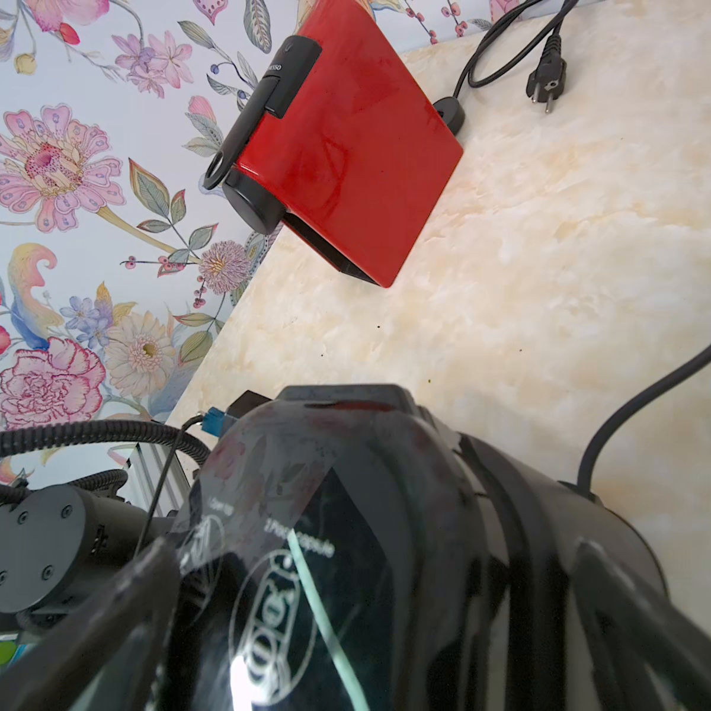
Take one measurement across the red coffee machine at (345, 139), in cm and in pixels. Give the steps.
True size ≈ 21.1 cm
Opposite edges: (258, 86), (439, 196)
Size in the image = sqrt((439 - 258)^2 + (196 - 86)^2) = 212 px
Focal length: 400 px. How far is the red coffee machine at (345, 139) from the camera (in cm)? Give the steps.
Depth = focal length * true size / size in the image = 400 * 21.1 / 212 = 39.8 cm
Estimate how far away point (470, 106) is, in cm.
49.1
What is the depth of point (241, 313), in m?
0.661
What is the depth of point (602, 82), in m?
0.380
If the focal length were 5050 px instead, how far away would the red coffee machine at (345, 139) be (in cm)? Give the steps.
Depth = focal length * true size / size in the image = 5050 * 21.1 / 212 = 502.6 cm
